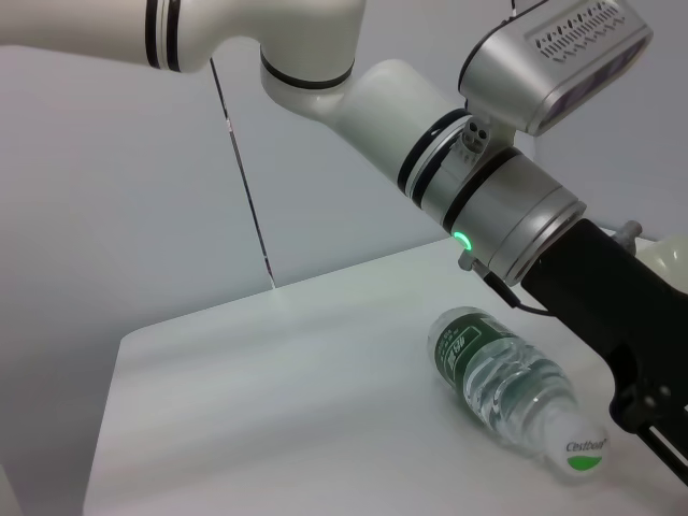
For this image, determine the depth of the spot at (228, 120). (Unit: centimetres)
Approximately 79 cm.
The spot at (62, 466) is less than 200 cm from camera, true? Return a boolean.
true
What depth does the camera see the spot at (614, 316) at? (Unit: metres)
It's roughly 0.31 m from the lens.
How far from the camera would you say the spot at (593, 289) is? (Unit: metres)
The depth is 0.31 m.
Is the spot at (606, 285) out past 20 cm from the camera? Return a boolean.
true
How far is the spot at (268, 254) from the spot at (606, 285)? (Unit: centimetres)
58 cm
